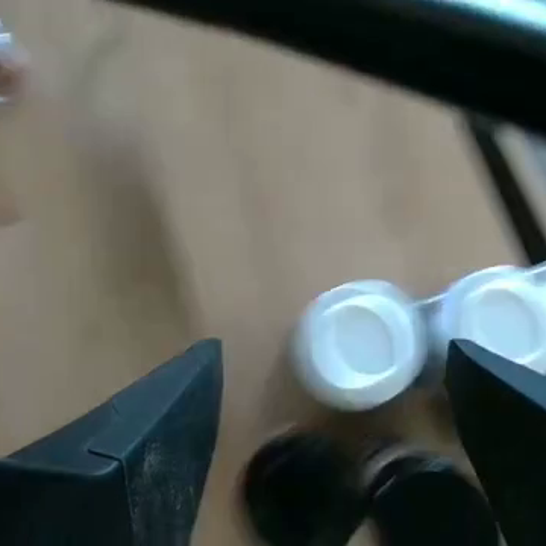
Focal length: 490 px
Operator: I need the white lid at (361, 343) at the white-lidded jar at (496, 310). Do I move it left or right in the picture?
A. left
B. right
Robot: B
Operator: Quick check: if the gripper pushes 3cm straight ahead, do the fingertips stop short of the white lid?
A. No
B. Yes
Robot: B
